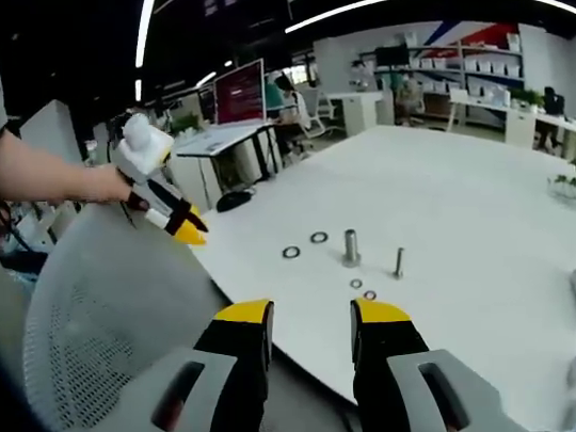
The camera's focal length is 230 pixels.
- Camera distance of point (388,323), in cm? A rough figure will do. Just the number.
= 8
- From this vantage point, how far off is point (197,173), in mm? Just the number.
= 2081
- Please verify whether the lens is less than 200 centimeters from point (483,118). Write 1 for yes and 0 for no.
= 0
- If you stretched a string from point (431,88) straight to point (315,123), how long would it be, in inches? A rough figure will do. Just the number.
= 145
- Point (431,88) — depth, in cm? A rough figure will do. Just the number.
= 413
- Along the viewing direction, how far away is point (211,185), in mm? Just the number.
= 2149
